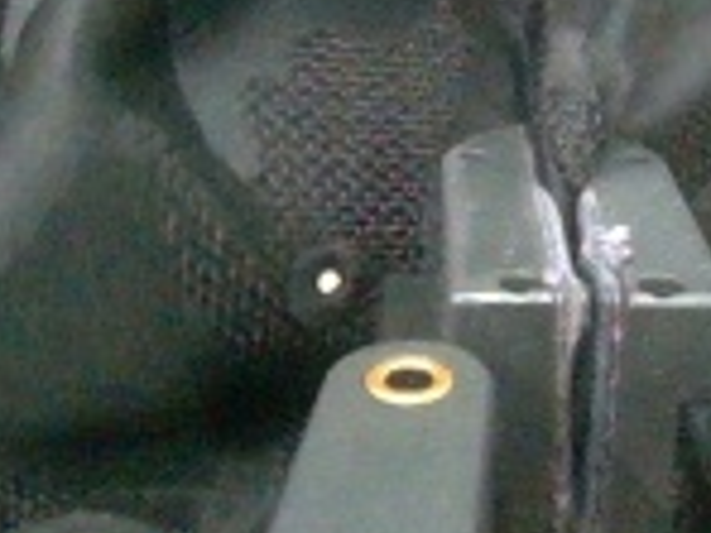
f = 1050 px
What depth would a depth sensor at the camera report for the spot at (218, 266) in centimetres?
=> 10.9
how far away is the spot at (420, 180) from the camera in this shot
Measure in centimetres.
=> 11.3
Depth to the spot at (377, 146), please. Measure in centimetres.
=> 11.1
For this image, determine the depth of the spot at (367, 314). Measure in centimetres.
=> 11.6
